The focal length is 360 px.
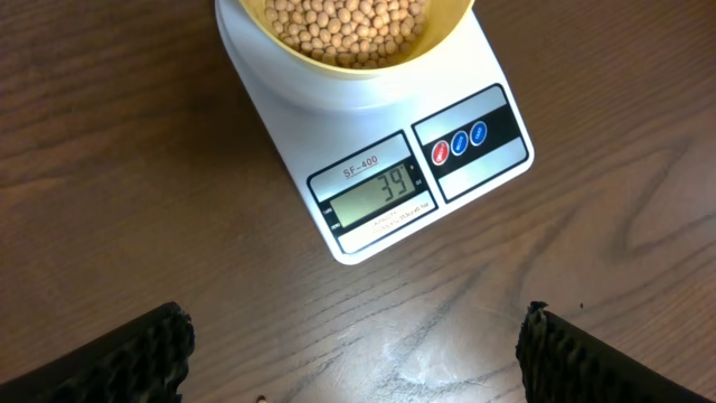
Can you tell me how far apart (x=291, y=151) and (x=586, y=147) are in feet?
0.70

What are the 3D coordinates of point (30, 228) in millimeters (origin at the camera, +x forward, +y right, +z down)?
(215, -198, 16)

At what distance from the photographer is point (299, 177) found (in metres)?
0.22

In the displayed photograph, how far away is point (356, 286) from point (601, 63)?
0.24 meters

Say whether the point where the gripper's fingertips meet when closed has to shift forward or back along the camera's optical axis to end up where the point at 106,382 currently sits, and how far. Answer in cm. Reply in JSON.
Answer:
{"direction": "back", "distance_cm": 2.7}

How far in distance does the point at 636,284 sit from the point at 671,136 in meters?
0.12

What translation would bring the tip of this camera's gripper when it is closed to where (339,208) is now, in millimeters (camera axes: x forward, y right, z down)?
(126, -12, -29)

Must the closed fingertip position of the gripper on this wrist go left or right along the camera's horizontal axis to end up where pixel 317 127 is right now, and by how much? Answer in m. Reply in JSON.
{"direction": "left", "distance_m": 0.025}

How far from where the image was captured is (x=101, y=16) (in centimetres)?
22.4

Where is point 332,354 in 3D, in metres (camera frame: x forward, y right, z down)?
(0.238, -0.018, 0.100)

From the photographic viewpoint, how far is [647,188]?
10.74 inches

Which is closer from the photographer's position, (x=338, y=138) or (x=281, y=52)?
(x=281, y=52)

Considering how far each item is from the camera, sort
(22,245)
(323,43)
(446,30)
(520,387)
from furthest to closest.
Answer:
1. (520,387)
2. (22,245)
3. (323,43)
4. (446,30)

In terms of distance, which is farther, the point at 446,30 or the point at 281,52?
the point at 281,52

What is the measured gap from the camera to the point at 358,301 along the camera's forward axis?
24.1 centimetres

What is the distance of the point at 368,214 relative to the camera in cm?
22.5

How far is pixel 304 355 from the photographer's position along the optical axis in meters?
0.23

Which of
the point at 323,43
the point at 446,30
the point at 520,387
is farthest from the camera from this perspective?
the point at 520,387

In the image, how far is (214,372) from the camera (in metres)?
0.23

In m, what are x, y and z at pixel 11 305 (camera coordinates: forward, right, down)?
(0.213, -0.206, 0.061)

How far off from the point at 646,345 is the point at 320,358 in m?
0.24

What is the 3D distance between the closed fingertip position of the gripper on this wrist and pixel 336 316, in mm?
150

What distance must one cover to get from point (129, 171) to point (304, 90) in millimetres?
122

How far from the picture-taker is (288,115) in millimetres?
215

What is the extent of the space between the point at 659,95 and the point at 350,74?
0.26m

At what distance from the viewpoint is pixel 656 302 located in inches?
10.67

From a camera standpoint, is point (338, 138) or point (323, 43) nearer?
point (323, 43)
